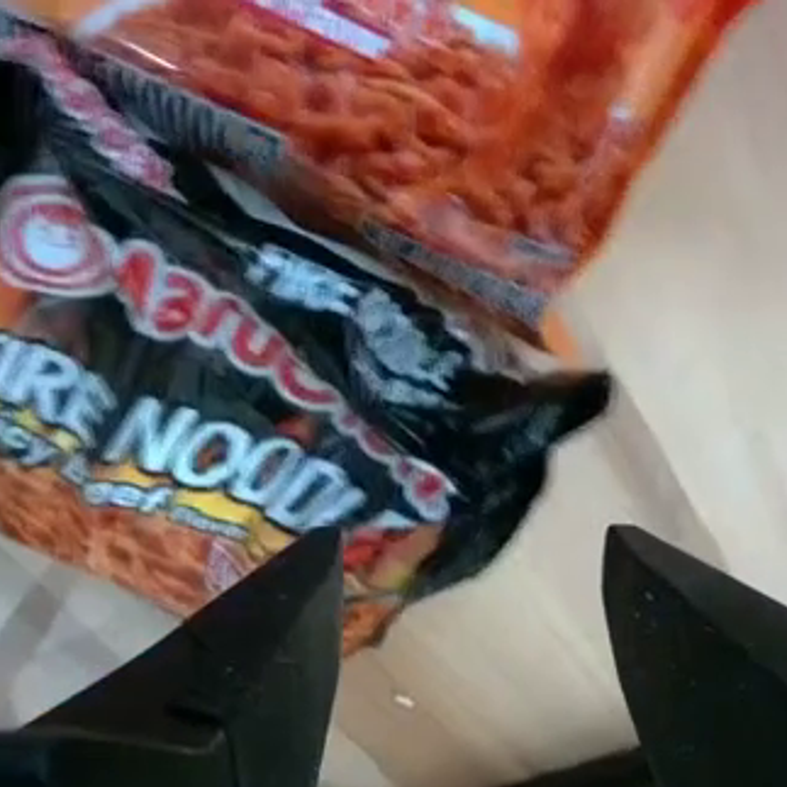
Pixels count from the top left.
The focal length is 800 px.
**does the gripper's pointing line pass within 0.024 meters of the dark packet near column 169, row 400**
Nope

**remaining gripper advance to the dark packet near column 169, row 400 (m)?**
0.050

